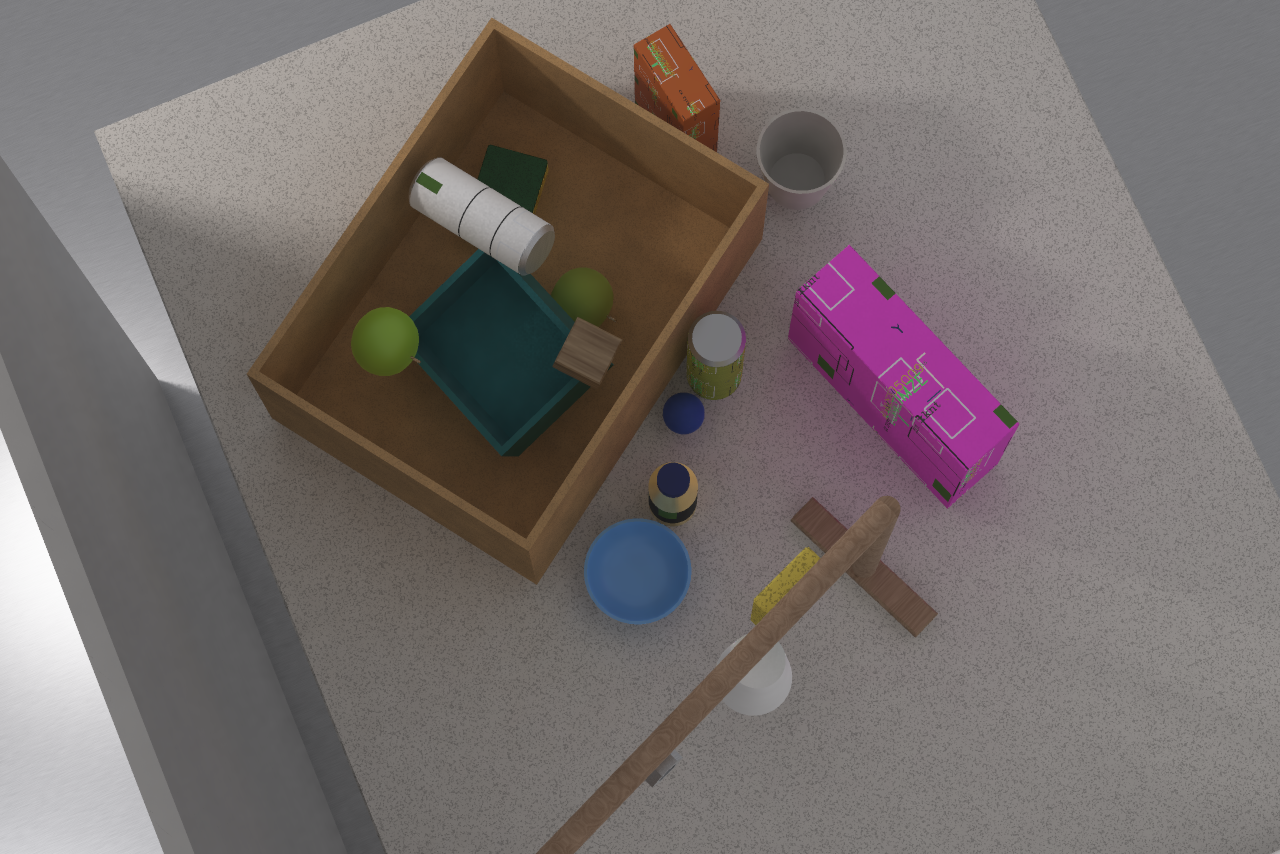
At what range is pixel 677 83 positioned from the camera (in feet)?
8.41

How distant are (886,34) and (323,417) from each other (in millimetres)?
695

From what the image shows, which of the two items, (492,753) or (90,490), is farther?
(492,753)

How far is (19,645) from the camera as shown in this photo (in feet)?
11.52

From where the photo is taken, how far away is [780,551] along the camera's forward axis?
2.64 m

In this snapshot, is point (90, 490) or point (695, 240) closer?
point (90, 490)

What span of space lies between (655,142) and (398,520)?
429 mm

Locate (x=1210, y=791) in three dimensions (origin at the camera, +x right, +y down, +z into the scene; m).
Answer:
(0.525, 0.335, 2.583)

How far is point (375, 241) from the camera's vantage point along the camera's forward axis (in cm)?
261.8

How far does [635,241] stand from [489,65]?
0.728ft

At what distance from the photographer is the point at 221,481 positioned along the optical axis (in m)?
3.56

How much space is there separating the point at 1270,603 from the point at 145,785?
3.697 feet

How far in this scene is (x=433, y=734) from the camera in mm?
2599

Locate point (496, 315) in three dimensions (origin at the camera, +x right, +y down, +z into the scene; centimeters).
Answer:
(-13.5, -10.5, 264.5)

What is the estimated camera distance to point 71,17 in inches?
145.80

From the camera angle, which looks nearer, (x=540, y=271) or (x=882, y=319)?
(x=882, y=319)

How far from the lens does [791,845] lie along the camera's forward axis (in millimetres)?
2574
